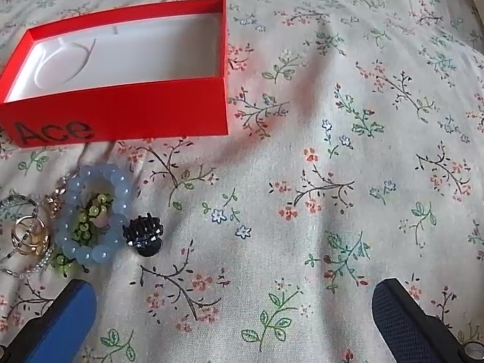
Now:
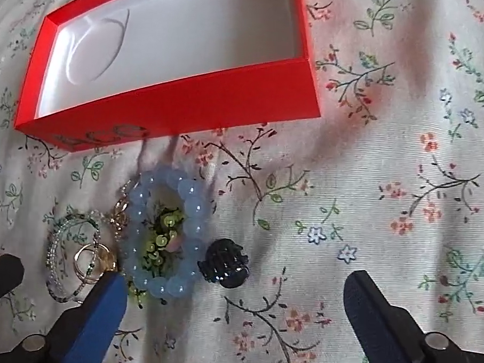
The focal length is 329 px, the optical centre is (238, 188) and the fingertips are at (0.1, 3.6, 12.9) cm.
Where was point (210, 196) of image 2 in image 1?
[136, 184]
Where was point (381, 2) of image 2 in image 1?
[286, 61]
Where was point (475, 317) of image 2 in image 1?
[358, 289]
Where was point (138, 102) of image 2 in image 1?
[92, 103]
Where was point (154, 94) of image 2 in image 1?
[105, 97]
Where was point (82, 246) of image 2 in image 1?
[18, 219]
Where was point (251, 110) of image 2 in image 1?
[175, 124]
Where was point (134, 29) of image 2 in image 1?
[96, 54]
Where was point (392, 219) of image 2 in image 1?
[280, 208]
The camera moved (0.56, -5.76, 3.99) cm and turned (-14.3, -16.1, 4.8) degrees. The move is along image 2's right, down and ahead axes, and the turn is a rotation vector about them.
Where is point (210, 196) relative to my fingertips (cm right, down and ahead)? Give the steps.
Same point in image 1: (136, 184)
Lens distortion: small
Without the rotation = (136, 184) rotated by (14.3, 16.1, -4.8) degrees = (227, 106)
Shift in y = 106 − 196 = -90 px
Pixels from centre = 106 − 188 = -82 px
Depth = (focal length × move down − pixels from centre × move ahead) / shift = (329 × (-5.76) − (-82) × 3.99) / (-90) = (-1895.04 − (-327.18)) / (-90) = -1567.86 / (-90) = 17.4 cm
Right of the camera = (x − centre x) × depth / focal length = (210 − 238) × 17.4 / 329 = -1.5 cm
Down from the camera = (y − centre y) × depth / focal length = (196 − 188) × 17.4 / 329 = 0.4 cm
From the fingertips = (right, down, depth) − fingertips = (-1.5, 0.4, 17.4) − (0.1, 3.6, 12.9) = (-1.6, -3.2, 4.5) cm
If I closed now, would that point be between the fingertips? no
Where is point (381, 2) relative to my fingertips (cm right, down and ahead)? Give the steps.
Same point in image 1: (286, 61)
Lens distortion: too large to triangulate
Depth ≈ 17.4 cm
Right of the camera ≈ 9.3 cm
Down from the camera ≈ -12.1 cm
From the fingertips = (right, down, depth) − fingertips = (9.3, -12.1, 17.4) − (0.1, 3.6, 12.9) = (9.2, -15.7, 4.5) cm
If I closed now, would that point be between the fingertips? no
